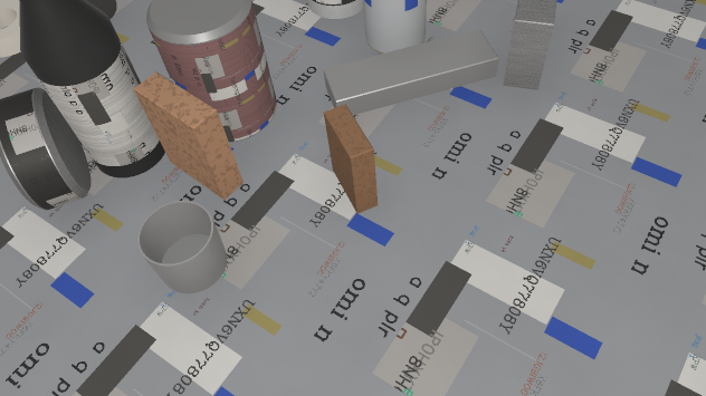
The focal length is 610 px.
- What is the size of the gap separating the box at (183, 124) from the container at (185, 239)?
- 3.0 cm
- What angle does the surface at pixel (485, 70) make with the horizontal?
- 90 degrees
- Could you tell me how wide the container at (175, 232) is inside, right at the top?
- 4.7 cm
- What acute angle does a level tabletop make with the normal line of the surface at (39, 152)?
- 42 degrees
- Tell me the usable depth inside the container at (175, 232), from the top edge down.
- 3.9 cm
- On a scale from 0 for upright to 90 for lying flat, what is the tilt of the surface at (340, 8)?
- 1 degree
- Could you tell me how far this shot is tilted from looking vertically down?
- 35 degrees
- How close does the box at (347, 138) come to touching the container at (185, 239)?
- 9.5 cm
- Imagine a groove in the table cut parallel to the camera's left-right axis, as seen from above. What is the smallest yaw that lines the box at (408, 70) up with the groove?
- 17 degrees
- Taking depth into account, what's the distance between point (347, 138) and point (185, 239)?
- 14.1 cm
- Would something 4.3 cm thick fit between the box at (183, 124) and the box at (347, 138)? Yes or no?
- yes
